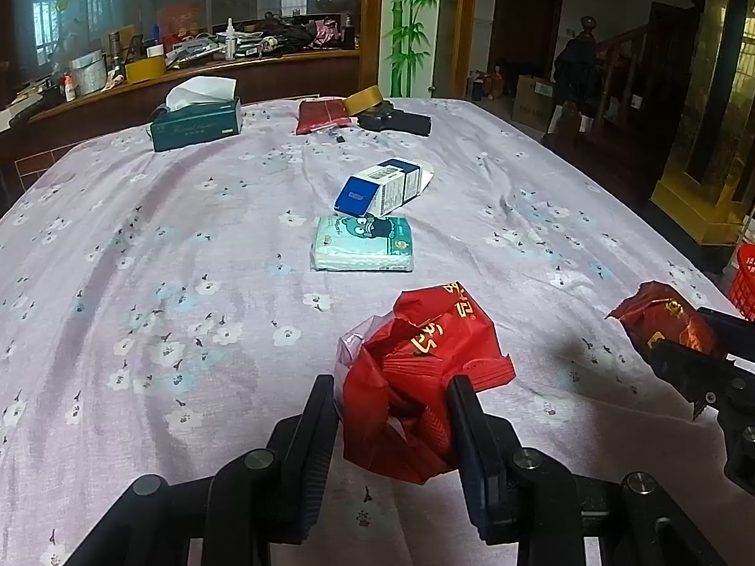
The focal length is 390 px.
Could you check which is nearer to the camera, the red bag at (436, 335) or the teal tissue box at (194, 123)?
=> The red bag.
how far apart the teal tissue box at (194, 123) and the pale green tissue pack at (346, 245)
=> Approximately 16.0 inches.
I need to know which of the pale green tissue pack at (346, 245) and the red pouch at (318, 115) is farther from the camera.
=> The red pouch.
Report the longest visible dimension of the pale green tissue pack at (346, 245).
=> Approximately 2.9 inches.
